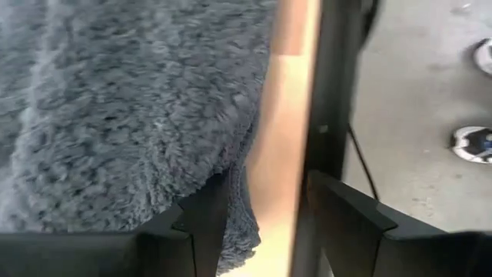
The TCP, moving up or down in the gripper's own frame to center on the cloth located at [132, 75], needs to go 0.045 m up.
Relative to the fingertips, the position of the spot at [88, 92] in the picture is higher.
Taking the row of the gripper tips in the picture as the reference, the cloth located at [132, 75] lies above it.
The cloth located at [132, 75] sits 0.076 m from the gripper's fingertips.
